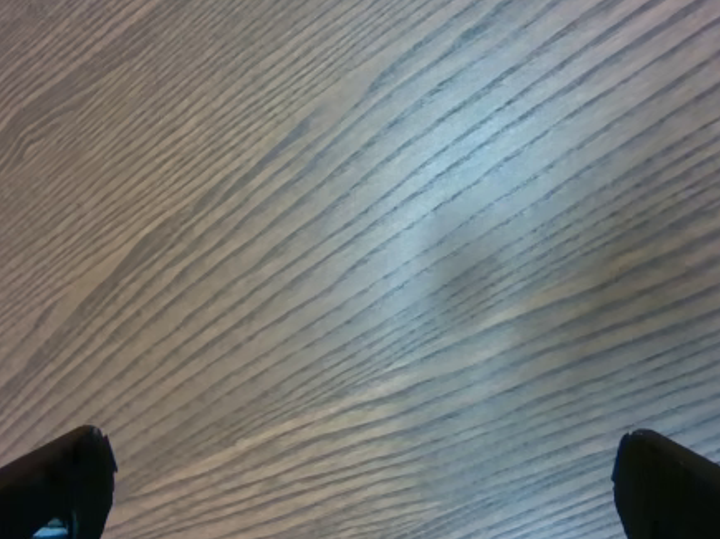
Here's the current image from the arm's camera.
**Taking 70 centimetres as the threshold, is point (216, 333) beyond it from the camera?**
Nope

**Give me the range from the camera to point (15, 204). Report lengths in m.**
That's 0.313 metres.

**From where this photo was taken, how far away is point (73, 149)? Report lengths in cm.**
Looks like 29.4 centimetres.

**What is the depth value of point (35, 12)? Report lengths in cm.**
Around 29.0 centimetres.

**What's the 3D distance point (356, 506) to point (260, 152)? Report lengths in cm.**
Around 18.1 centimetres, point to point.

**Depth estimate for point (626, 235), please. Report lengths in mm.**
Looks like 213 millimetres.

